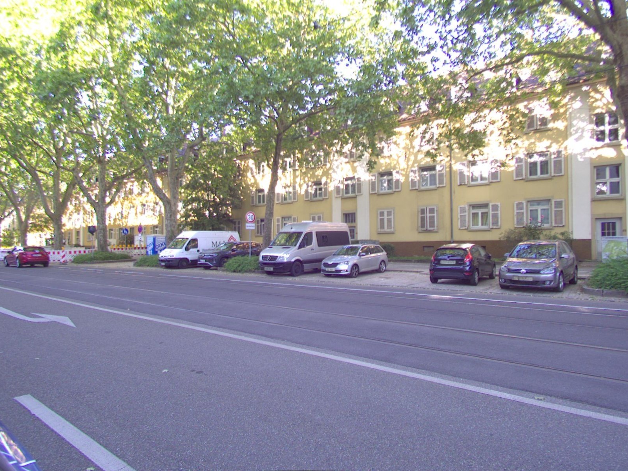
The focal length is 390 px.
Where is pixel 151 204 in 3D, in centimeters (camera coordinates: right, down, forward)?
(-2098, -390, 5006)

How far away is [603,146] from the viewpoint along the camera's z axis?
22054 millimetres

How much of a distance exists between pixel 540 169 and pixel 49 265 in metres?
32.8

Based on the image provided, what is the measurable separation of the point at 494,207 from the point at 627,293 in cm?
1528

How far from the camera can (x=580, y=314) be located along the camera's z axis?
7601 mm

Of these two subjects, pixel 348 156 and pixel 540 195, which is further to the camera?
pixel 348 156

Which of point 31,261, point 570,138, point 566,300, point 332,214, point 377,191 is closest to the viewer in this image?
point 566,300

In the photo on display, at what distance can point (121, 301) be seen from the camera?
10005 millimetres

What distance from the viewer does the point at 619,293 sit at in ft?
36.3

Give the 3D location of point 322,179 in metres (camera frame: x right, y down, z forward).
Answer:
(0.72, -4.76, 34.06)

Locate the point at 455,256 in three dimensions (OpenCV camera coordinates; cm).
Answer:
(506, 74, 1416)

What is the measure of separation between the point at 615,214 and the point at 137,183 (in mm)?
50952

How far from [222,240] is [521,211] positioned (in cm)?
1926

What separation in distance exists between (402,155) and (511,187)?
7942 mm

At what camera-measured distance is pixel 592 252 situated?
22257 mm

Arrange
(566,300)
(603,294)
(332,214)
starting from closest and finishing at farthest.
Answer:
(566,300) → (603,294) → (332,214)

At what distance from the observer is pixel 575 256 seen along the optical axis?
14.0m

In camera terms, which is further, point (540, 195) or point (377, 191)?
point (377, 191)

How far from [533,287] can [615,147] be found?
15.0 meters

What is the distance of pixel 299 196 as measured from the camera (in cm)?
3562

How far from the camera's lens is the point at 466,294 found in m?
11.3

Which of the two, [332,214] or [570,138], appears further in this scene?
[332,214]

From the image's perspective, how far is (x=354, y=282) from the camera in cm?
1612
